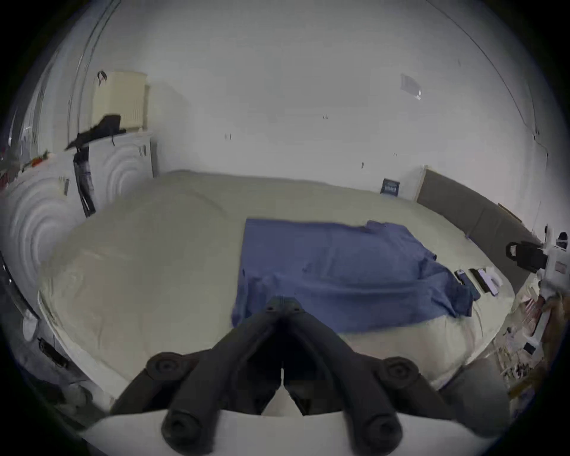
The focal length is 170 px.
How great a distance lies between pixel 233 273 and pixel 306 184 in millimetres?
840

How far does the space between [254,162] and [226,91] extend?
558 millimetres

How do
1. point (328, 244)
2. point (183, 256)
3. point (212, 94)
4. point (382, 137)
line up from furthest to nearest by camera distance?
point (382, 137), point (212, 94), point (328, 244), point (183, 256)

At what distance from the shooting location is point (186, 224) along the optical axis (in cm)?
45.9

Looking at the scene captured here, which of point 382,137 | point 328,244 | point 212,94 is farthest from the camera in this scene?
point 382,137

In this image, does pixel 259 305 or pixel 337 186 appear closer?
pixel 259 305

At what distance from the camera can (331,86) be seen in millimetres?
825

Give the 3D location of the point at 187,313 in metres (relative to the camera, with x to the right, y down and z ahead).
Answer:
(-0.168, 0.146, 0.234)

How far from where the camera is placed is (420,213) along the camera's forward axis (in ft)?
2.822

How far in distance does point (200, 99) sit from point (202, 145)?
1.157 ft

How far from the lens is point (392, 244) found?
19.18 inches

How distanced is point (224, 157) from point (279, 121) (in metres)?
0.448

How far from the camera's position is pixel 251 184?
0.891 meters

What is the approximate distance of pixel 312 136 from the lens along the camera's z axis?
3.319 ft

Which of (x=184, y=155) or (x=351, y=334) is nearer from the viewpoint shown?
(x=351, y=334)

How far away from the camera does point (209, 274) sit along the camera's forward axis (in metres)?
0.318

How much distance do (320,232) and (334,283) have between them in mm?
203

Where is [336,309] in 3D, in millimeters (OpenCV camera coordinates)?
(95, 151, 282)

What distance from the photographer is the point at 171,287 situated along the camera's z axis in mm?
270

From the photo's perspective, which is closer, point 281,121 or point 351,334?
point 351,334

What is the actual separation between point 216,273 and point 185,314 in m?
0.111

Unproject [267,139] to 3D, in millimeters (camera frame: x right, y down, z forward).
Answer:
(-117, -598, 1017)

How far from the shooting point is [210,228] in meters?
0.459
